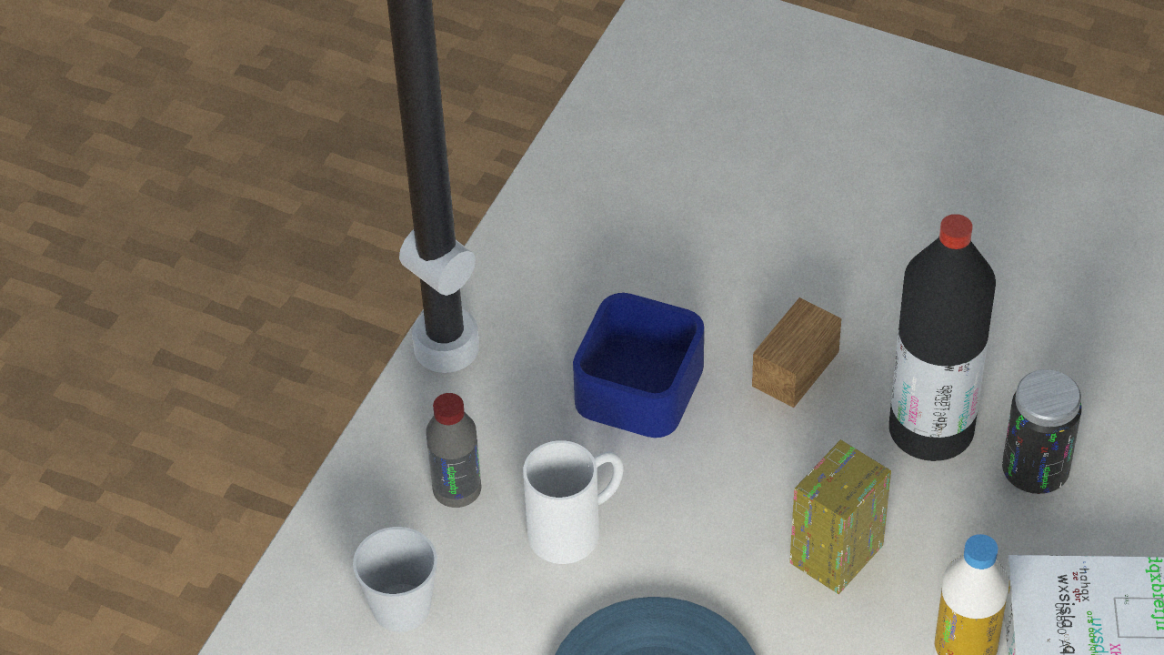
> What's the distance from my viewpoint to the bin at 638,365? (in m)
I'd say 2.80 meters.
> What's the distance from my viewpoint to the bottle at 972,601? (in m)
I'd say 2.46 meters.
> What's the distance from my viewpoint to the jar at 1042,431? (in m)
I'd say 2.61 meters.
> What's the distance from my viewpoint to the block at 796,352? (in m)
I'd say 2.74 meters.
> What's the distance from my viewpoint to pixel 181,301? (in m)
I'd say 3.78 meters.
